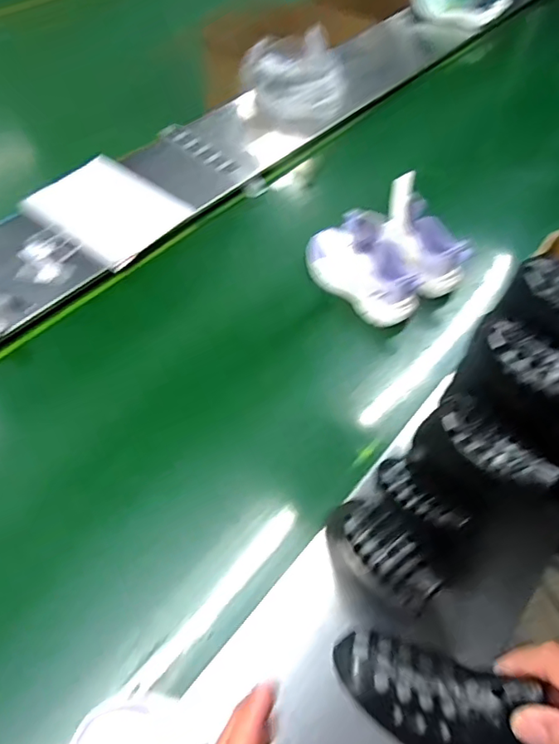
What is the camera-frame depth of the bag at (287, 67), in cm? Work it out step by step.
Edge pixels: (239, 73), (343, 73)
Actual size across the view ≈ 23.8 cm
Apparent size = 343 − 239 = 104 px
Focal length ≈ 520 px
Depth = focal length × actual size / apparent size = 520 × 23.8 / 104 = 119.0 cm
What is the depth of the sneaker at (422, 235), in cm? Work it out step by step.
Edge pixels: (393, 181), (455, 288)
Actual size across the view ≈ 21.0 cm
Apparent size = √((455 − 393)² + (288 − 181)²) = 124 px
Depth = focal length × actual size / apparent size = 520 × 21.0 / 124 = 88.1 cm
